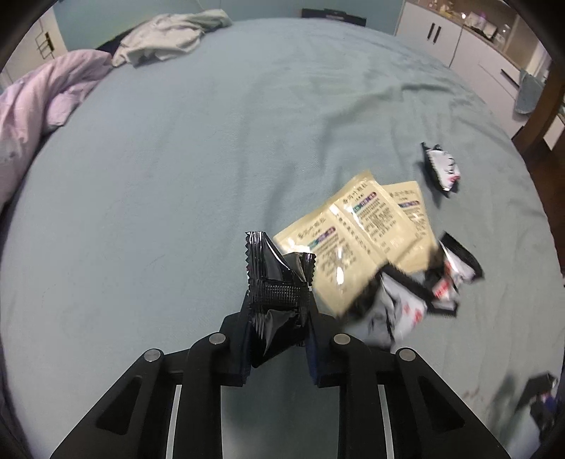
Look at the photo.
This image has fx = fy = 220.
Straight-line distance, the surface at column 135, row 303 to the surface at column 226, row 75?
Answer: 30.4 cm
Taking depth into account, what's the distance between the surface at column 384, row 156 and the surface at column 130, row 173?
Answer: 25.7 cm
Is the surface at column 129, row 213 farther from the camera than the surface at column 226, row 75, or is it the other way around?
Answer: the surface at column 226, row 75
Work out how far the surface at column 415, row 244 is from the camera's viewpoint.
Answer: 15.2 cm
